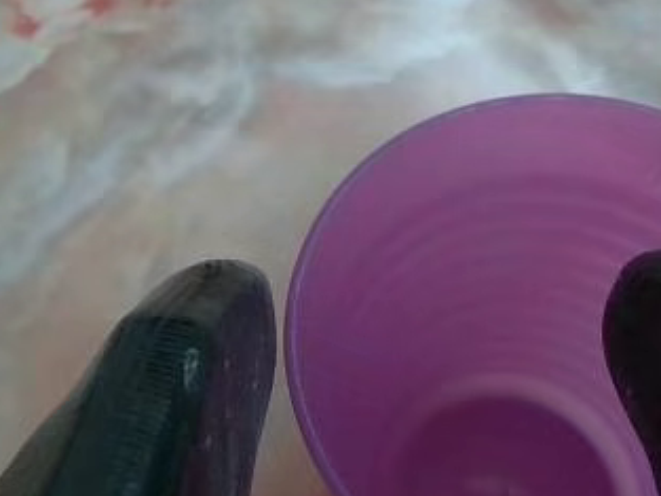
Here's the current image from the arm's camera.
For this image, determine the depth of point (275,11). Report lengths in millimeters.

264 mm

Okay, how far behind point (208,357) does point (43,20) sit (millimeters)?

196 mm

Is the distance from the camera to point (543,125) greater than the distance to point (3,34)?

no

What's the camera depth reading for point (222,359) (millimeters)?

76 mm

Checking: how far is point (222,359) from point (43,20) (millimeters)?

224 mm

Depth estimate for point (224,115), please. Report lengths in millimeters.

242 mm

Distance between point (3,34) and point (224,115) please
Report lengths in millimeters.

80 mm

